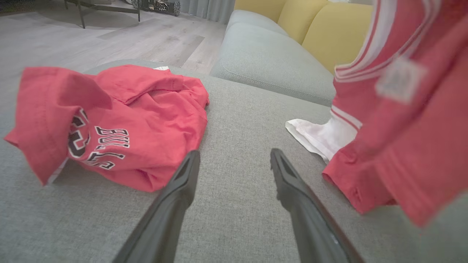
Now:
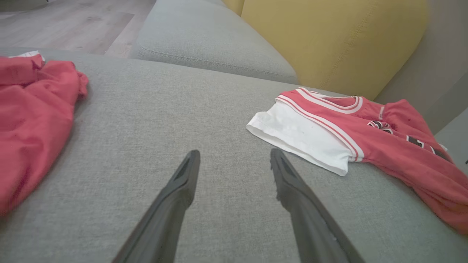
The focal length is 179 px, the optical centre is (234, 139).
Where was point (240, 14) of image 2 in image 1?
[301, 43]
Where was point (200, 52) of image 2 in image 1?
[271, 77]
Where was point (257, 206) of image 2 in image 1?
[336, 208]
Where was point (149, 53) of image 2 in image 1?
[230, 74]
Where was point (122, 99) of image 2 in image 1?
[229, 111]
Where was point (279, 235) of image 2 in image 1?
[354, 234]
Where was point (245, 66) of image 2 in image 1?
[309, 93]
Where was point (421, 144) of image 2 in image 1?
out of view
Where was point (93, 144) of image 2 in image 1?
[217, 139]
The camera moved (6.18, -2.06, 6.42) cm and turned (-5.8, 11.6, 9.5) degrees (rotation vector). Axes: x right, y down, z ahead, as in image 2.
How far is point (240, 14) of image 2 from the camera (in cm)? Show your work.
Same point in image 1: (301, 43)
Lens distortion: small
Corrected for the turn = (301, 43) rotated by (5.8, -11.6, -9.5) degrees = (247, 16)
Disparity in x = 247 − 240 = 7 px, too small to triangulate
Estimated depth ≈ 137.0 cm
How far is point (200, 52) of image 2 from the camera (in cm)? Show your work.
Same point in image 1: (271, 77)
Lens distortion: small
Corrected for the turn = (271, 77) rotated by (5.8, -11.6, -9.5) degrees = (223, 55)
Disparity in x = 223 − 200 = 23 px
Pixels from centre = 223 − 234 = -11 px
Depth = (focal length × move right − pixels from centre × move ahead) ÷ disparity = (179 × 6.18 − (-11) × 6.42) ÷ 23 = (1106.22 − (-70.62)) ÷ 23 = 1176.84 ÷ 23 = 51.2 cm
